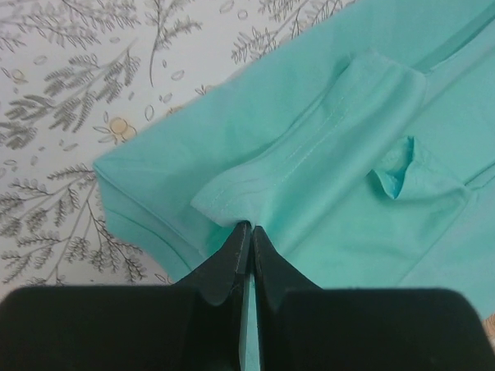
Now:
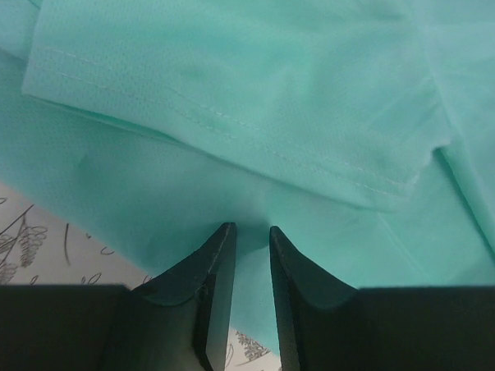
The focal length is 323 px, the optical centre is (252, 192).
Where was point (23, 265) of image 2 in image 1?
[125, 83]
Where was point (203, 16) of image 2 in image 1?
out of view
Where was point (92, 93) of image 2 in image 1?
out of view
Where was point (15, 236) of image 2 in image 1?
[122, 63]
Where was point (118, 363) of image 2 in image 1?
on the gripper
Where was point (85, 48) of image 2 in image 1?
out of view
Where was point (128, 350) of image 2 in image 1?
on the gripper
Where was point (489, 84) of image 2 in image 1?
out of view
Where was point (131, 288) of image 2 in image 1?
on the gripper
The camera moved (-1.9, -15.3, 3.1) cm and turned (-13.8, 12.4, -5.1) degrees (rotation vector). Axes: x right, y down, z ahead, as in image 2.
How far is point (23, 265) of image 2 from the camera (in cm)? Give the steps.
Same point in image 1: (125, 83)
Lens distortion: small
Without the rotation = (125, 83) rotated by (13.8, -12.4, 5.1) degrees = (27, -54)
Shift in y = -54 - 265 = -319 px
Pixels from centre = -54 - 192 = -246 px
Depth = (focal length · move down - pixels from centre · move ahead) / shift = (323 · (-15.3) - (-246) · 3.1) / (-319) = (-4941.9 - (-762.6)) / (-319) = -4179.3 / (-319) = 13.1 cm
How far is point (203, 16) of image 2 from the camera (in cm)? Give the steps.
Same point in image 1: out of view, so can't triangulate
Depth ≈ 12.7 cm
